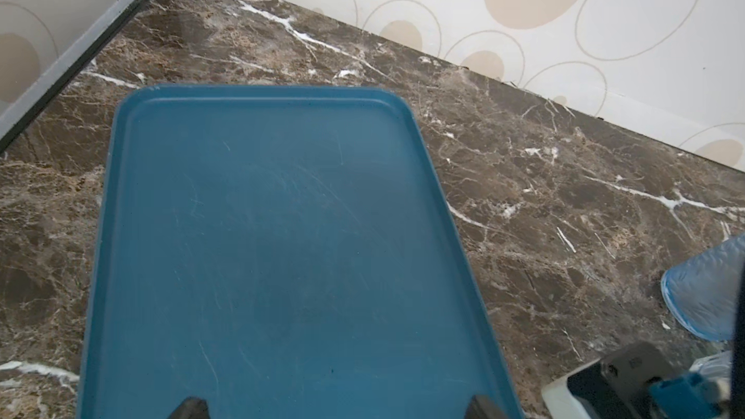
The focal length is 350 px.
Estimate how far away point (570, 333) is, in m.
0.29
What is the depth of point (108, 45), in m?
0.34
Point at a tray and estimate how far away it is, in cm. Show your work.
Pixel: (287, 296)
Edge pixels: (89, 305), (485, 313)
Size in the image = sqrt((485 - 89)^2 + (313 - 305)^2) = 396 px
Real size: about 27.9 cm
Distance = focal length * real size / size in the image = 350 * 27.9 / 396 = 24.7 cm
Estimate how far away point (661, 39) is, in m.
0.39
